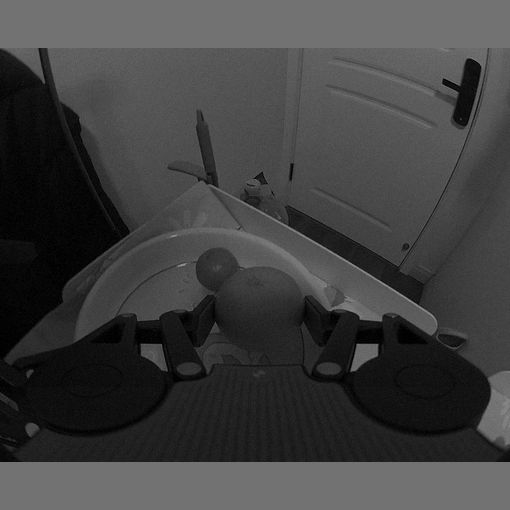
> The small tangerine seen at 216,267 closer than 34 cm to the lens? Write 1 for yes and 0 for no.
1
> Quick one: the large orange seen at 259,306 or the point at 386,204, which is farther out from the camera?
the point at 386,204
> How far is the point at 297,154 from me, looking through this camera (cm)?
119.0 cm
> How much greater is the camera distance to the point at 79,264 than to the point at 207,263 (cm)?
22.2 cm
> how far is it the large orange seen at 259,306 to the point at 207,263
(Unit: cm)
8.6 cm
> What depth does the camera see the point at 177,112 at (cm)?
63.9 cm
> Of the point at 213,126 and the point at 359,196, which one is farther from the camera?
the point at 359,196
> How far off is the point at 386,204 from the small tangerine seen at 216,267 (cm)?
106.9 cm
